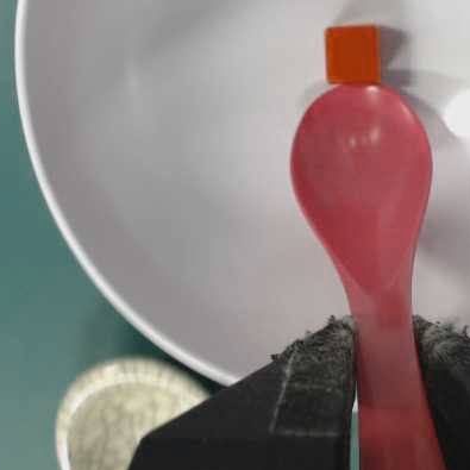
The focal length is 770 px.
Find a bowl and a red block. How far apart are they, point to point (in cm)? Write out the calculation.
Bowl: pixel (158, 179), depth ≈ 21.7 cm
Red block: pixel (353, 54), depth ≈ 20.8 cm
Gap in the image plane ≈ 6.3 cm
Depth gap = 21.7 − 20.8 = 0.9 cm
Straight-line distance = √(gap in the image plane² + depth gap²) = √(6.3² + 0.9²) = 6.4 cm
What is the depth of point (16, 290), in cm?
27.5
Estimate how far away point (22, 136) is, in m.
0.26
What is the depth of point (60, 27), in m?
0.19
